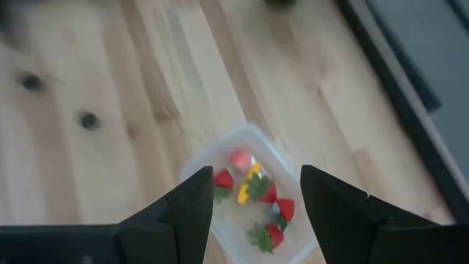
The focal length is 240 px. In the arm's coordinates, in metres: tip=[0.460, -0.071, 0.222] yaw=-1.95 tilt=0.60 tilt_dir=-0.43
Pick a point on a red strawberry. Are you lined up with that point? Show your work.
Red strawberry: pixel (223, 179)
Where the gripper would land if lowered straight down: (237, 186)
Offset right in the picture: about -0.019 m
Offset up in the picture: about 0.009 m
Picture right, in the arm's axes = (cos(yaw), sin(yaw)) = (cos(-1.95), sin(-1.95)) = (-0.370, -0.929)
Picture up, in the arm's axes = (-sin(yaw), cos(yaw)) = (0.929, -0.370)
Move = offset right * picture right + offset up * picture up = -0.019 * (-0.370, -0.929) + 0.009 * (0.929, -0.370) = (0.015, 0.014) m
New position = tip + move = (0.460, -0.071) + (0.015, 0.014) = (0.475, -0.057) m
Distance to move = sqrt(0.015^2 + 0.014^2) = 0.021 m
Lined up (within 0.02 m)? 0.021 >= 0.02, so no
